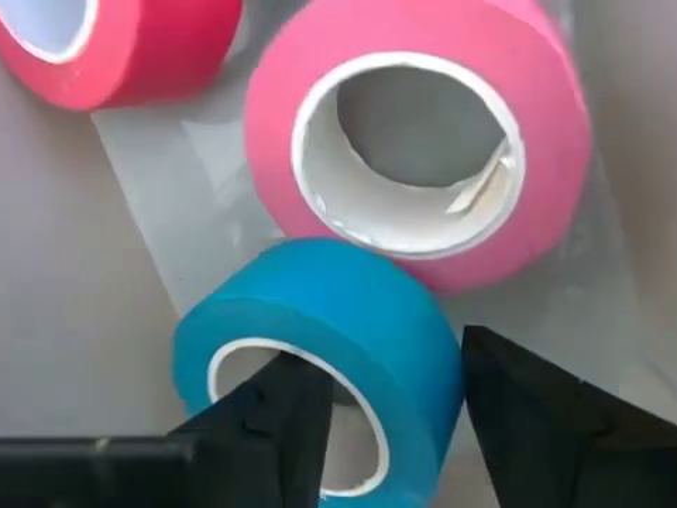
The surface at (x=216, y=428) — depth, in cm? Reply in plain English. The range from the camera to the surface at (x=216, y=428) is 6.1 centimeters.
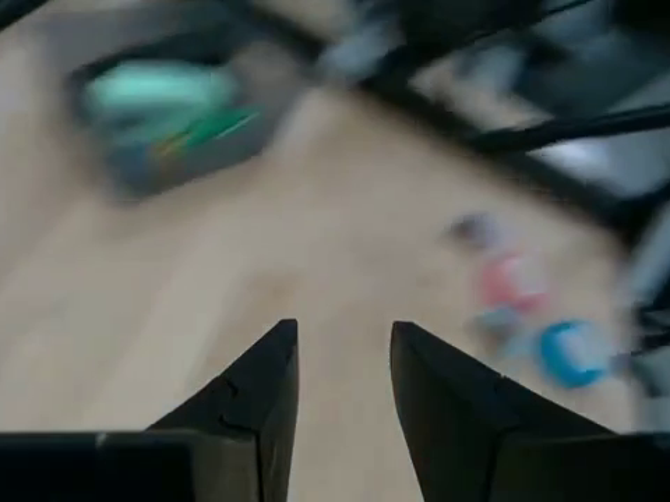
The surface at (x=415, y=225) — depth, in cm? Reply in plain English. The range from the camera to the surface at (x=415, y=225) is 46.9 centimeters.
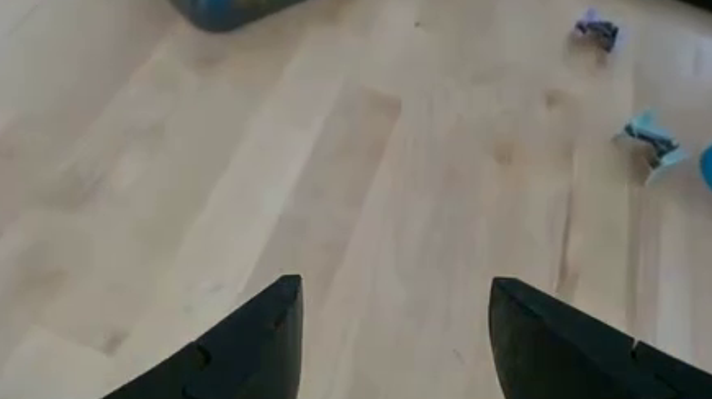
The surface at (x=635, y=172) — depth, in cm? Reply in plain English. The range from the camera to the surface at (x=635, y=172) is 42.0 centimeters.
